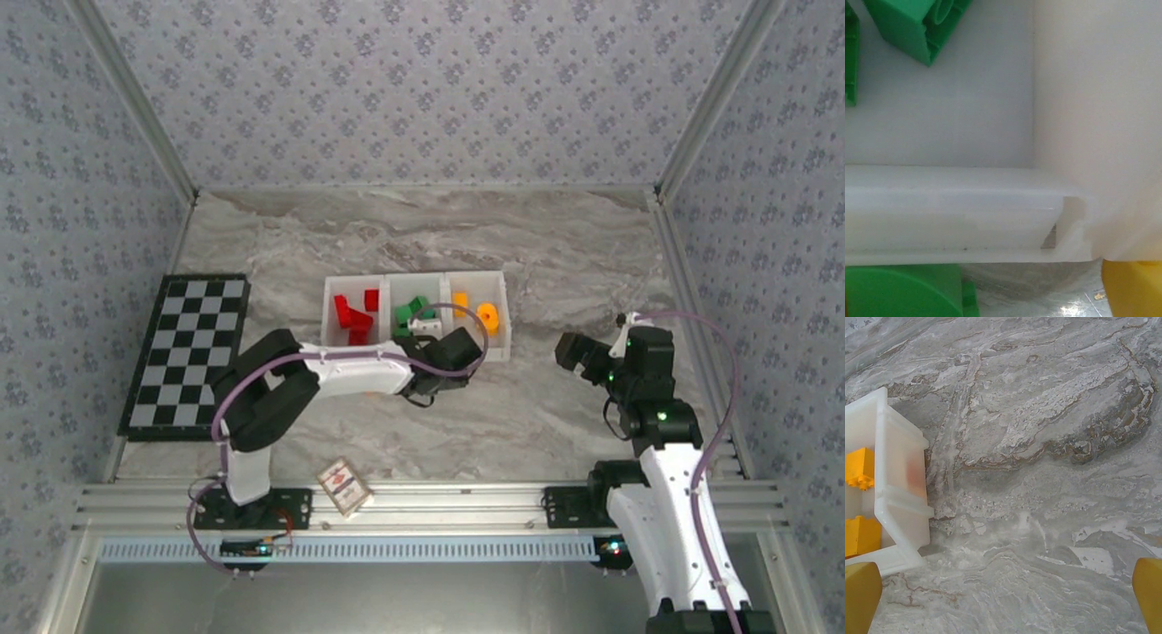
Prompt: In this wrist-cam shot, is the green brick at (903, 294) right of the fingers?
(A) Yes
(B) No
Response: (B) No

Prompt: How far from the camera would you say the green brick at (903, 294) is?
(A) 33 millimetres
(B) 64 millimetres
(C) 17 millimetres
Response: (B) 64 millimetres

